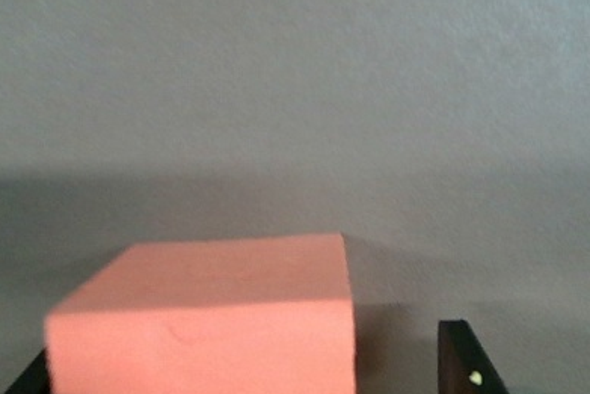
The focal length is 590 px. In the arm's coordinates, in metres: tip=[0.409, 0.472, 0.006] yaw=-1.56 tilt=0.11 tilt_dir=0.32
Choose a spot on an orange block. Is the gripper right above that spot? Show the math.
Orange block: pixel (201, 360)
Spot straight below the gripper: (268, 329)
Error right in the image ≈ -0.008 m
Error up in the image ≈ 0.014 m (as if seen from straight overhead; perspective puts the point's pixel below the landing spot)
Image right, in the arm's axes = (cos(yaw), sin(yaw)) = (cos(-1.56), sin(-1.56)) = (0.011, -1.000)
Image up, in the arm's axes = (-sin(yaw), cos(yaw)) = (1.000, 0.011)
Move = error right × image right + error up × image up = -0.008 × (0.011, -1.000) + 0.014 × (1.000, 0.011) = (0.014, 0.008) m
Target = tip + move = (0.409, 0.472) + (0.014, 0.008) = (0.423, 0.480) m
Distance to move = √(0.014² + 0.008²) = 0.016 m
Lined up (within 0.02 m)? 0.016 < 0.02, so yes
